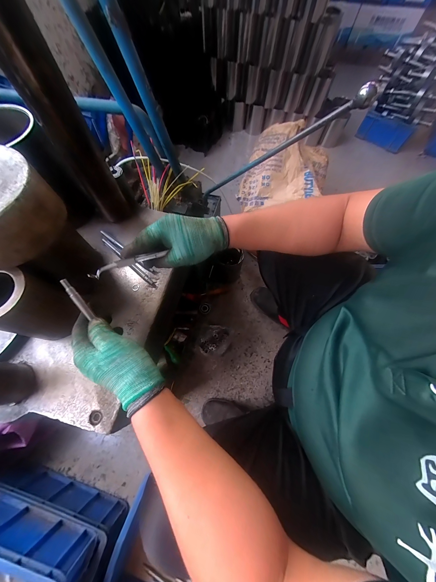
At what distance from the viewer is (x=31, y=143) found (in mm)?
357

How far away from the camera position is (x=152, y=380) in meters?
0.253

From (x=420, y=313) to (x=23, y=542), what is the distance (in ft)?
2.720

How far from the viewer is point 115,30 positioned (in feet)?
1.073

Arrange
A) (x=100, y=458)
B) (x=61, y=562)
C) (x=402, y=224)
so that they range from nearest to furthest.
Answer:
1. (x=402, y=224)
2. (x=61, y=562)
3. (x=100, y=458)

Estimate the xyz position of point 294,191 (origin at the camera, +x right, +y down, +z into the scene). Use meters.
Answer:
(0.307, -0.396, 0.813)

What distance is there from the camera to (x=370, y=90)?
0.958 feet

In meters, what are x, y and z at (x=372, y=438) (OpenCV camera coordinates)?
(0.166, 0.158, 0.218)

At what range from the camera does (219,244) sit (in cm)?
32.8

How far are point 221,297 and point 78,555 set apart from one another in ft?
2.506

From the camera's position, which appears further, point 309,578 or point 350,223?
point 350,223

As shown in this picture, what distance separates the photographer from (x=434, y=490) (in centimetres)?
15.4

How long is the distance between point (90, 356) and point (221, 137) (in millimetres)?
1552

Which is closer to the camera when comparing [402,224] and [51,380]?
[402,224]

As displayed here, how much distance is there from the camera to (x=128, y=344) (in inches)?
10.08

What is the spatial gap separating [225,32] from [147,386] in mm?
1652

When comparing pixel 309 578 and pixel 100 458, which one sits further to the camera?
pixel 100 458

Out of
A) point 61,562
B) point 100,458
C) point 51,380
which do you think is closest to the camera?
point 51,380

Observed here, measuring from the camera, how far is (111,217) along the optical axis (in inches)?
18.95

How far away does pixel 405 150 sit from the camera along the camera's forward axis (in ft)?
4.085

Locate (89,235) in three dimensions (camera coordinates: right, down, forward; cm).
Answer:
(-29.7, -12.8, 47.2)

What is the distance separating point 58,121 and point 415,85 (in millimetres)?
1643

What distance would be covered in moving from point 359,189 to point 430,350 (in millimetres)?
1579
